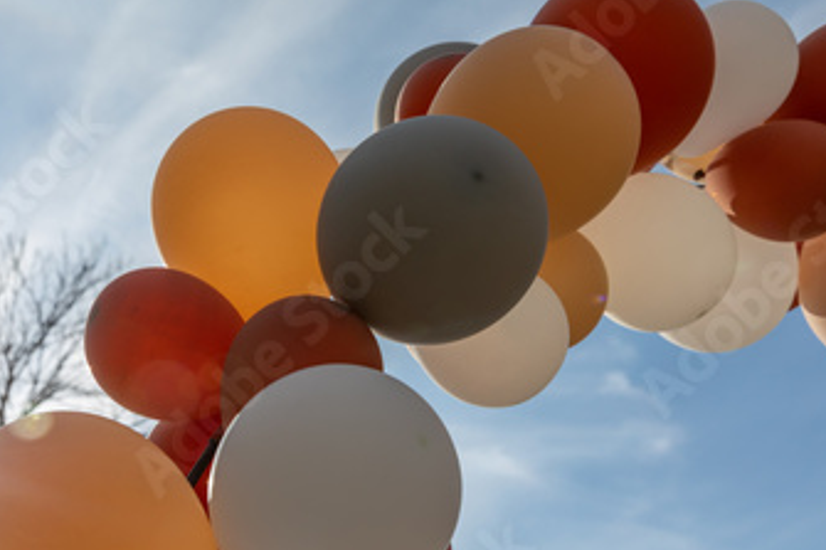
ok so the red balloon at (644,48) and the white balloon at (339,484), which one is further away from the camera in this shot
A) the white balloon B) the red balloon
B) the red balloon
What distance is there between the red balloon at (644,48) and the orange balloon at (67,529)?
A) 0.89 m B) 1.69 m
A) 0.89 m
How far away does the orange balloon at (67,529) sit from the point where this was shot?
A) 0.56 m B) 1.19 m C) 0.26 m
B) 1.19 m
